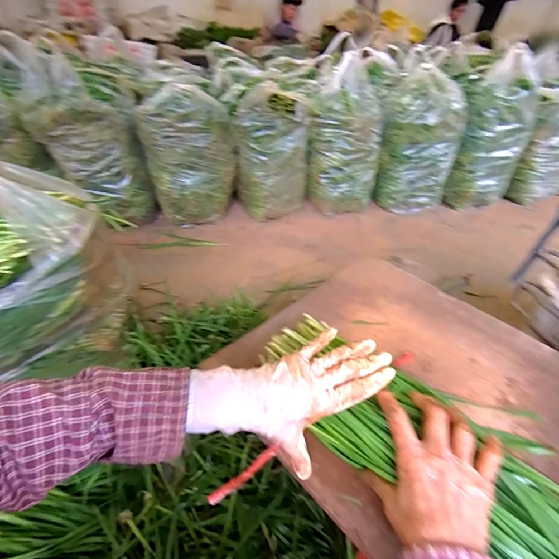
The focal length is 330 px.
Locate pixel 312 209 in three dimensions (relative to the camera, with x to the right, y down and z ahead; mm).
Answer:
(154, -324, 1520)

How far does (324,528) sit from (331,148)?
4.211ft

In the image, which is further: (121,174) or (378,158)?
(378,158)

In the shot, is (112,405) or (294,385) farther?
(294,385)

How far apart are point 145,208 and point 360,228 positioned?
3.107 feet

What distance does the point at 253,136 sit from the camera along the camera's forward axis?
1.240 meters

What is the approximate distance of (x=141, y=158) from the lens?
1259 mm

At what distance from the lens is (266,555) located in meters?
0.469

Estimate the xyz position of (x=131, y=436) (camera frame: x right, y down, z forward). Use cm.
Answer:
(-12.5, 13.3, 27.8)

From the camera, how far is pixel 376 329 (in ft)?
1.742

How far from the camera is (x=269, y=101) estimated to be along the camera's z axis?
1.170 meters

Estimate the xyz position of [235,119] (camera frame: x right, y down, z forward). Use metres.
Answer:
(-0.164, -0.599, 1.226)

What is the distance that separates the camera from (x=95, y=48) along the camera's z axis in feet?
6.985

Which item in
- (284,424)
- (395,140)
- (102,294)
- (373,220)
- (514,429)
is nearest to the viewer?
(284,424)

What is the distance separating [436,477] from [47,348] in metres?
0.632

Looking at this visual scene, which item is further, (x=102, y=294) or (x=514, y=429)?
(x=102, y=294)

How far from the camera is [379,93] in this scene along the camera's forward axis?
1.417 metres

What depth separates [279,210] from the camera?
1.458 m

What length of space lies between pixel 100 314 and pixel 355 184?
1.163 metres

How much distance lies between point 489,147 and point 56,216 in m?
1.604

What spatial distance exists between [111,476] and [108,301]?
323 mm

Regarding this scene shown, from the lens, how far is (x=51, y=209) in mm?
538

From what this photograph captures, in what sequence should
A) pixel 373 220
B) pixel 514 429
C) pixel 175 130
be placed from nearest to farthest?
pixel 514 429 → pixel 175 130 → pixel 373 220
